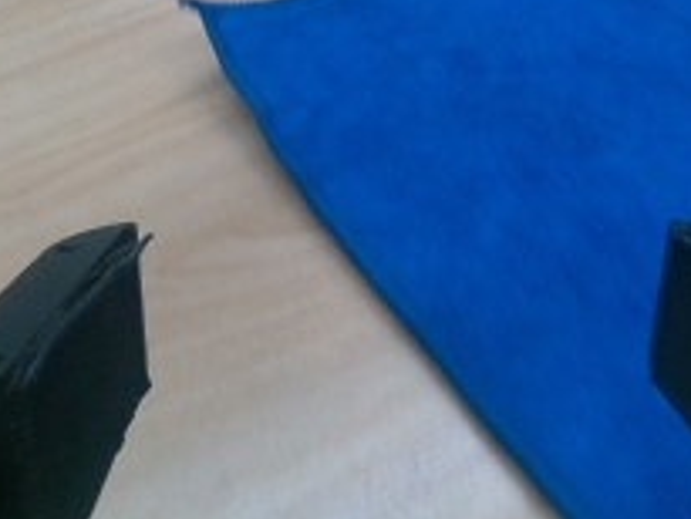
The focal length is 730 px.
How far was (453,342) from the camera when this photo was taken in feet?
0.615

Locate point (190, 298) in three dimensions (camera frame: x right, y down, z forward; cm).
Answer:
(-4.2, 1.0, 19.5)

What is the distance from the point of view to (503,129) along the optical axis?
0.226 m

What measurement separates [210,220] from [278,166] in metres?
0.027

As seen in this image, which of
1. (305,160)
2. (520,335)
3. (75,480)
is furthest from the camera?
(305,160)

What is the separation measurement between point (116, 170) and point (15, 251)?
0.038 m

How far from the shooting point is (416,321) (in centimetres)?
19.1

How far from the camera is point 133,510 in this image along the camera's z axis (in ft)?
0.543

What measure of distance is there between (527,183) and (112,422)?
0.156 meters

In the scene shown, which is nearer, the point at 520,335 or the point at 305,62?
the point at 520,335

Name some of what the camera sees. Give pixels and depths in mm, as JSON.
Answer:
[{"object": "cloth", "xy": [652, 75], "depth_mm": 238}]

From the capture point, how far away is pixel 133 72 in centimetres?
24.3

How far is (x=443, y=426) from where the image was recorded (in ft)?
0.580

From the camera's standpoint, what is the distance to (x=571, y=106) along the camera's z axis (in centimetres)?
23.1

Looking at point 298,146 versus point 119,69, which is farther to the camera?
point 119,69

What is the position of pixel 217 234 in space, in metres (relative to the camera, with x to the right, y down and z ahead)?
(-0.037, -0.007, 0.207)

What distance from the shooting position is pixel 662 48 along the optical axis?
246 millimetres

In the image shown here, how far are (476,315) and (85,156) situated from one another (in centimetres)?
12.7
